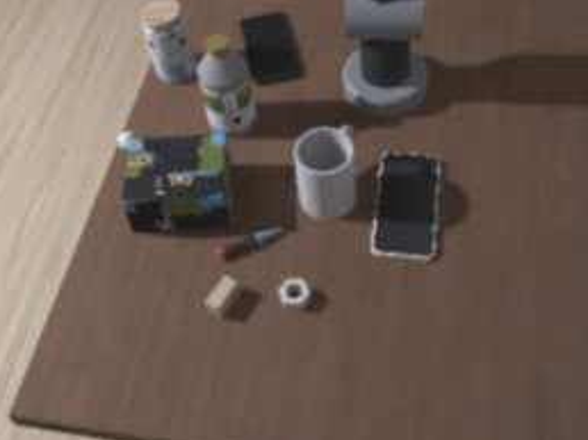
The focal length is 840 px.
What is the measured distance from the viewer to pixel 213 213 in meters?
1.084

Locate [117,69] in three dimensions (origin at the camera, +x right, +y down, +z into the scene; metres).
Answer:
(-0.557, -0.474, 2.613)

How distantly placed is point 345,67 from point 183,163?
289mm

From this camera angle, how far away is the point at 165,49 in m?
1.200

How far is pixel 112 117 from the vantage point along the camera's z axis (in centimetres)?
249.9

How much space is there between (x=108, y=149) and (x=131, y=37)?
0.467 meters

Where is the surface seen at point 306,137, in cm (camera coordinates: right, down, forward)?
(1.6, -10.4, 106.2)

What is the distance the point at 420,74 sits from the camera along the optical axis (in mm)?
1186

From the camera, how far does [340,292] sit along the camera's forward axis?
1.043 m

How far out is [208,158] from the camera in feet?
3.575

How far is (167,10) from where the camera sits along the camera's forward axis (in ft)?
3.867

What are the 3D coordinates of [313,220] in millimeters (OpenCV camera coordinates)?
(25, -2, 1105)

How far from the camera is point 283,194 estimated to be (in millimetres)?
1131

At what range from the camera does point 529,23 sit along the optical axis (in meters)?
1.273
